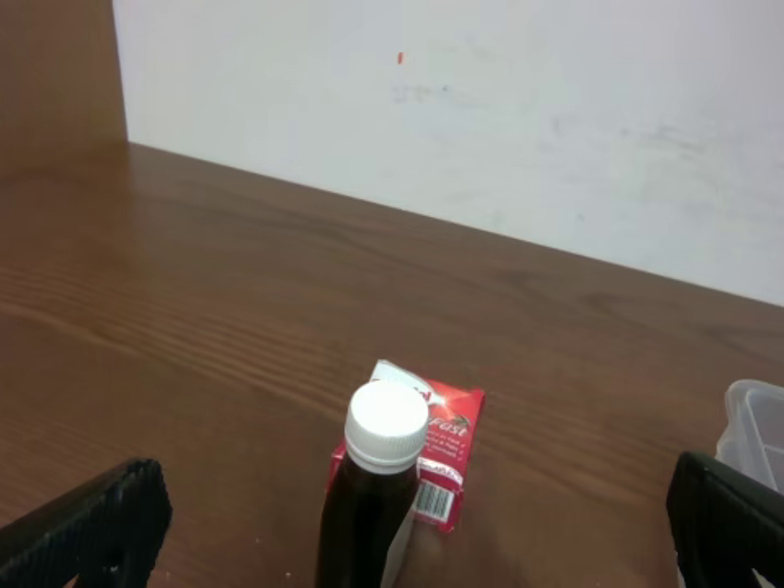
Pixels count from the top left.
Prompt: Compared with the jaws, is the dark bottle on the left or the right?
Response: The dark bottle? left.

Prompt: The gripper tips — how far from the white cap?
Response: 9.1 centimetres, roughly.

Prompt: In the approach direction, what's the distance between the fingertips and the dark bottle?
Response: 7.0 centimetres.

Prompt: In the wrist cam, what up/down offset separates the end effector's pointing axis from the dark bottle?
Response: That's 8.6 centimetres down, gripper frame.

